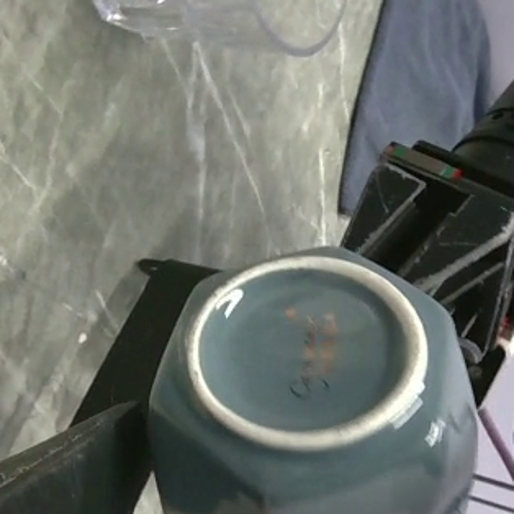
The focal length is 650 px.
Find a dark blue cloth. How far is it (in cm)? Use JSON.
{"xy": [426, 81], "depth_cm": 57.5}
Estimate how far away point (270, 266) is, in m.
0.134
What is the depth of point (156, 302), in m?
0.289
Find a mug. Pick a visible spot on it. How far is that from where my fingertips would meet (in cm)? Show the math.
Where the fingertips would meet: at (326, 420), depth: about 14.9 cm
Mug: at (313, 426), depth: about 11.6 cm
Forward = object depth - fingertip depth = 11.6 - 14.9 = -3.3 cm
Right of the fingertips: about -0.1 cm
Down from the fingertips: about -0.3 cm
Straight-line distance = sqrt(forward^2 + right^2 + down^2) = sqrt((-3.3)^2 + (-0.1)^2 + (-0.3)^2) = 3.3 cm
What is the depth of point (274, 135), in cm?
40.4
